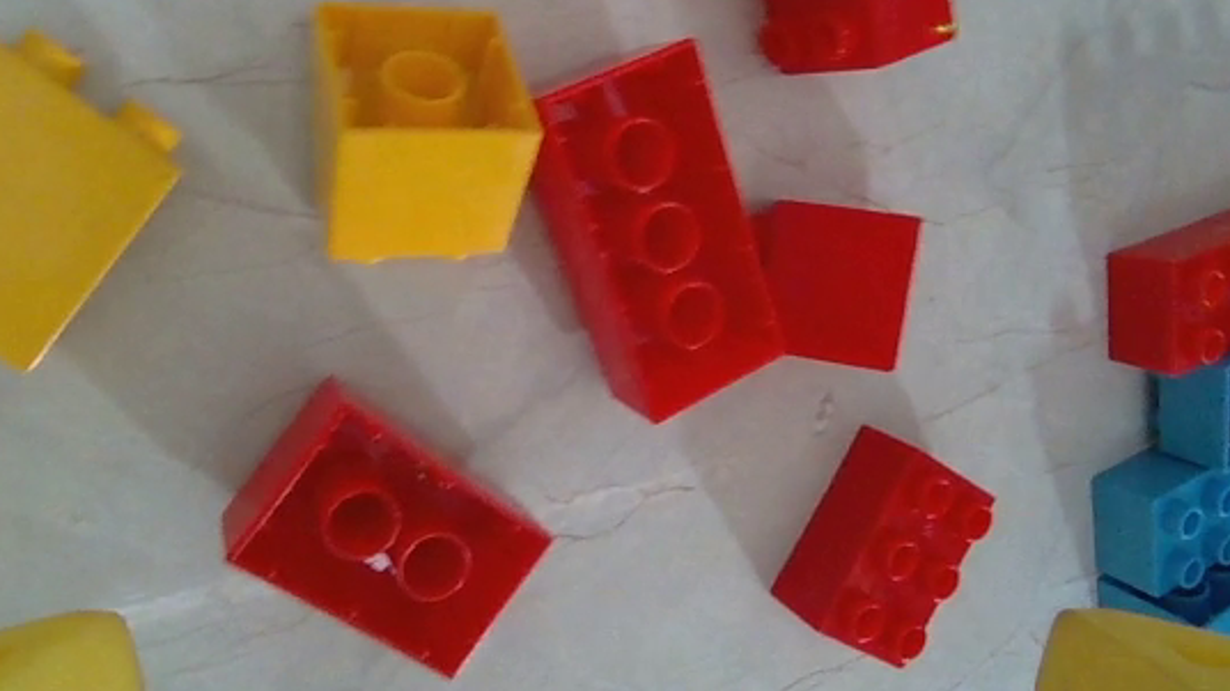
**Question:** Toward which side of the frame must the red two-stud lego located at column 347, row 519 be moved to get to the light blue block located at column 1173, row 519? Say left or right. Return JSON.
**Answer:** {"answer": "right"}

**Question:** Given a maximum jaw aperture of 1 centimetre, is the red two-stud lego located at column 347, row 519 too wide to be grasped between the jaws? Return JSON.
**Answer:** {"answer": true}

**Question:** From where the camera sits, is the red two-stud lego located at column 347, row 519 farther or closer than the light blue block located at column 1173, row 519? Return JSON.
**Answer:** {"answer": "closer"}

